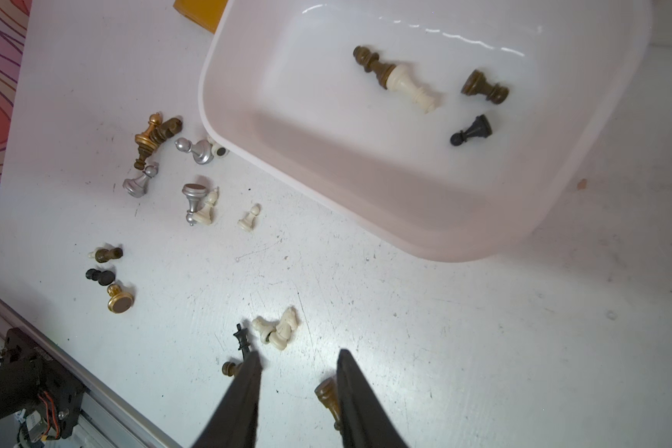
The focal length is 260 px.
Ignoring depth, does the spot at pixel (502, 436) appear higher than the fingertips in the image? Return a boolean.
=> false
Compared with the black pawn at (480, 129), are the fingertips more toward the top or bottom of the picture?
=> bottom
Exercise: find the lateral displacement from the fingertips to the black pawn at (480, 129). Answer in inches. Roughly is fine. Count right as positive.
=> 5
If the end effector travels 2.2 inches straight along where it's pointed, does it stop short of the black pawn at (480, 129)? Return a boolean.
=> true
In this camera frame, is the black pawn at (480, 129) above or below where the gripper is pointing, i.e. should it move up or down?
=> up
